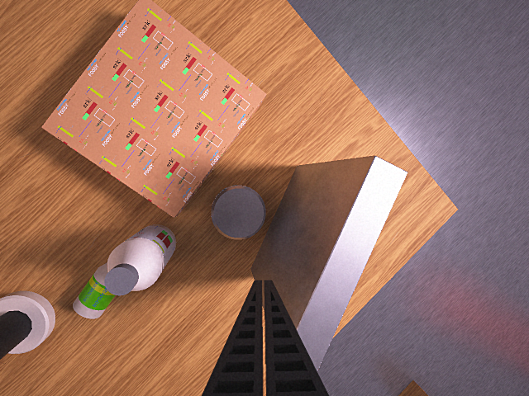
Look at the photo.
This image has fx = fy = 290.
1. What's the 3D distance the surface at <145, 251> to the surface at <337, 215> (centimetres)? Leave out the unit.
22.5
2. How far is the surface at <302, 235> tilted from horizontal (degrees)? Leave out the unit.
90
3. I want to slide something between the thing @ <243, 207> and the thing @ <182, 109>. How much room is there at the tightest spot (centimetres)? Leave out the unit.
3.0
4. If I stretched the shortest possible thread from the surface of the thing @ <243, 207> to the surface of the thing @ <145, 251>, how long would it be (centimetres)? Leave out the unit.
6.7
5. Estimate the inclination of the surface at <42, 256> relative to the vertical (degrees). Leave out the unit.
90
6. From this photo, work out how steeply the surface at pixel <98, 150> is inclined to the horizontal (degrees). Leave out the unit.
0
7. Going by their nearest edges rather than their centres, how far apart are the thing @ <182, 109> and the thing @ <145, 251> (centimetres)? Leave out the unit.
3.3
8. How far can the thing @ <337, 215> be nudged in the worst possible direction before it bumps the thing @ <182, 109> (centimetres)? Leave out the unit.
10.8
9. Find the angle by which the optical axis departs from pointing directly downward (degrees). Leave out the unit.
10
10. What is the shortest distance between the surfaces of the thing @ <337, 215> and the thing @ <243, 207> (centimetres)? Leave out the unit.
1.8
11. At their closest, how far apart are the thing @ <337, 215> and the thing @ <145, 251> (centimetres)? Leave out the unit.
12.8
